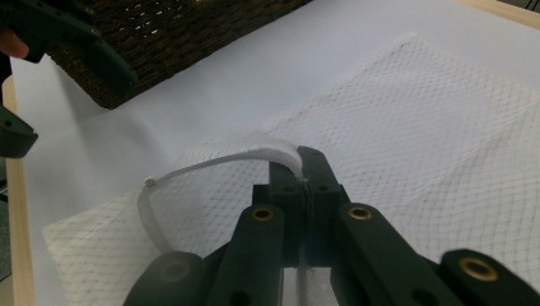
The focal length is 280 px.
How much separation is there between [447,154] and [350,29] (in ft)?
0.62

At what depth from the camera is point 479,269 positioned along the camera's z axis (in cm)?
5.5

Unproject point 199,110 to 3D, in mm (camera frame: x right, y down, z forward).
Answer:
(-75, -45, 294)

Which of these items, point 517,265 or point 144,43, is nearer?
point 517,265

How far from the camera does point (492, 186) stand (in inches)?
7.76

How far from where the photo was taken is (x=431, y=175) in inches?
8.26

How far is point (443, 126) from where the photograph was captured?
0.23 metres

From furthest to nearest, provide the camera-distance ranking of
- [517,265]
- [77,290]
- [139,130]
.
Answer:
[139,130] > [77,290] > [517,265]

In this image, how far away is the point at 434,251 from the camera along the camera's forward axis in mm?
180

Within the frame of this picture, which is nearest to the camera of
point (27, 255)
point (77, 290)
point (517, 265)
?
point (517, 265)

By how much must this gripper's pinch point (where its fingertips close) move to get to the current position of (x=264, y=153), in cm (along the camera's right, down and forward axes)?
(-1.1, -0.6, 0.1)

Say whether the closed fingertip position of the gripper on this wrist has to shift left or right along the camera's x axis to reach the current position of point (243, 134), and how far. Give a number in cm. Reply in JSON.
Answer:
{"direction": "left", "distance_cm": 3.3}

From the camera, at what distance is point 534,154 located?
20.5cm

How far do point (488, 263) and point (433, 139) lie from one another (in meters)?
0.20

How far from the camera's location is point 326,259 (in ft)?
0.27

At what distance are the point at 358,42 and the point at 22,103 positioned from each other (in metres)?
0.43

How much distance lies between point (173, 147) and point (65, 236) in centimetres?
11.3

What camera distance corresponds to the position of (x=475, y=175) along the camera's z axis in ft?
0.67

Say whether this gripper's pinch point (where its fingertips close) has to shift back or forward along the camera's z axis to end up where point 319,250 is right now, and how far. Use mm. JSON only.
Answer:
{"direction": "back", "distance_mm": 30}

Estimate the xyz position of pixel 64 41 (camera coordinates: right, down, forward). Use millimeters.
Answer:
(-150, -81, 200)

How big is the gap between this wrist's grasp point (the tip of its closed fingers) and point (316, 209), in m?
0.03

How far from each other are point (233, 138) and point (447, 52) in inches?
9.11

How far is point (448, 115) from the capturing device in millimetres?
237

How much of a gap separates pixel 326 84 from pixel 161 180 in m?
0.18

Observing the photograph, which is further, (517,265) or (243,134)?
(243,134)

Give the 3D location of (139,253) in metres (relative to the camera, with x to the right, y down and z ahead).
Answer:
(-0.101, 0.078, 0.214)

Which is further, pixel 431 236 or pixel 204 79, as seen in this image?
pixel 204 79
